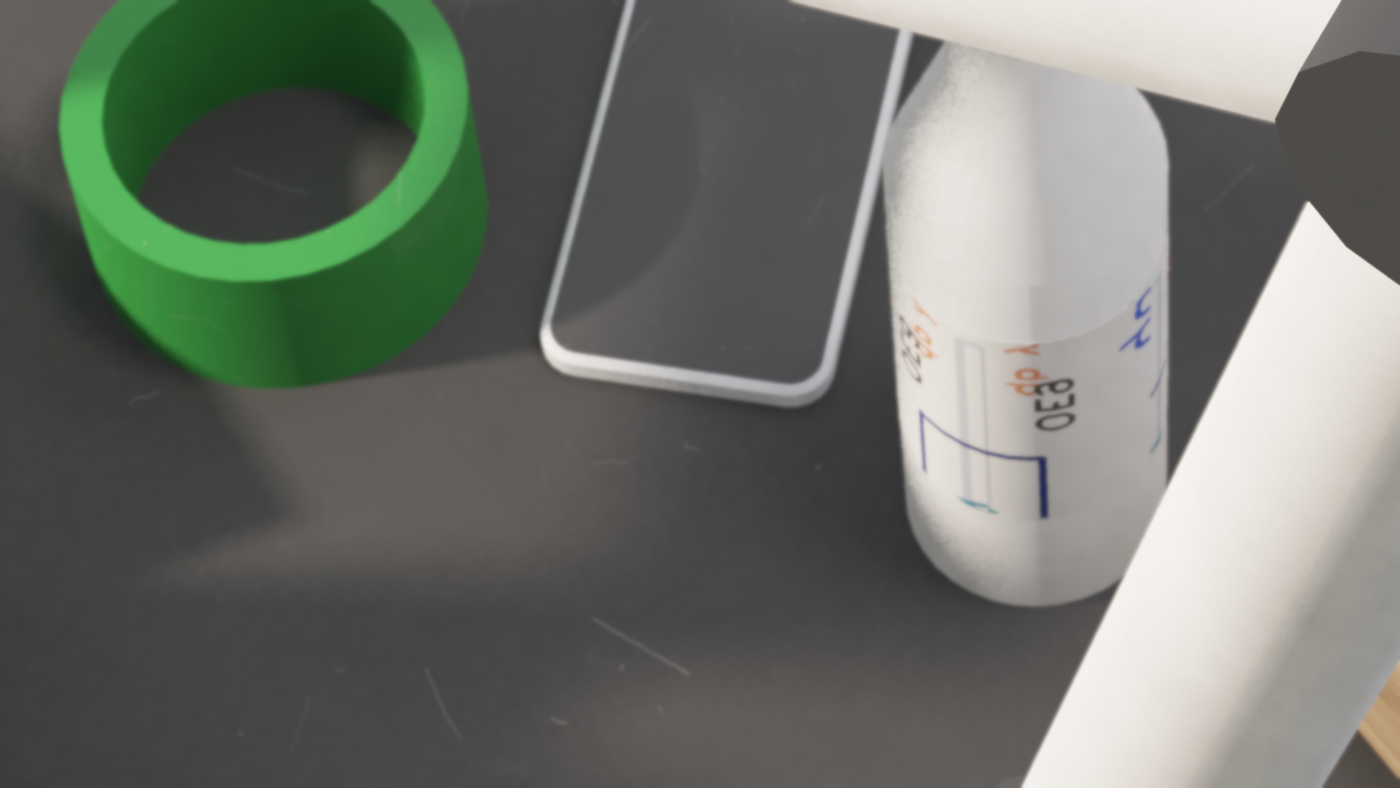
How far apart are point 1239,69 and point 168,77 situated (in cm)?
61.1

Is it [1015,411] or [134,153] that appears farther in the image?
[134,153]

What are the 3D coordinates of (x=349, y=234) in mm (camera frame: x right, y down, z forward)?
(-80, -37, 1336)

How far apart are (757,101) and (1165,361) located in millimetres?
157

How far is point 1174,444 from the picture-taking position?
134.8 centimetres

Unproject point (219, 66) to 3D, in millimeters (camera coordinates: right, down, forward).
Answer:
(-116, -79, 1402)

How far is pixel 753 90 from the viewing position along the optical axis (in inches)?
55.01

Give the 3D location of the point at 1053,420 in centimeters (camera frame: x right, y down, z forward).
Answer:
(7.6, 0.6, 125.8)

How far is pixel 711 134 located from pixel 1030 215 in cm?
20.5

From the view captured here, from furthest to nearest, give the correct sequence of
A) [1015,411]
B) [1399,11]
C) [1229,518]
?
[1015,411], [1229,518], [1399,11]

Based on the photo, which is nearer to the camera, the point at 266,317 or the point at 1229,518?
the point at 1229,518

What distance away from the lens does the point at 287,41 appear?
1.399 metres

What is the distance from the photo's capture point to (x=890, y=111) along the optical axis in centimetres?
139.3

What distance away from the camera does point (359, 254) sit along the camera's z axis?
1.333m

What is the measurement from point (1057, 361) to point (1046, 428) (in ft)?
0.090

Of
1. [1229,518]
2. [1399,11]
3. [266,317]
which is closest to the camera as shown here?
[1399,11]

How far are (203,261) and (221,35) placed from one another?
0.080 m

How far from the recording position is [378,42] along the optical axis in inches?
54.50

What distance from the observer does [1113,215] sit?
1.207 metres

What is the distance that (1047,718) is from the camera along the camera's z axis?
1.314 m

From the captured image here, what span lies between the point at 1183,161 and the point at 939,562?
0.410ft

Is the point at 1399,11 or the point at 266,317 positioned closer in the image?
the point at 1399,11

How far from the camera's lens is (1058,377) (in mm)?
1243
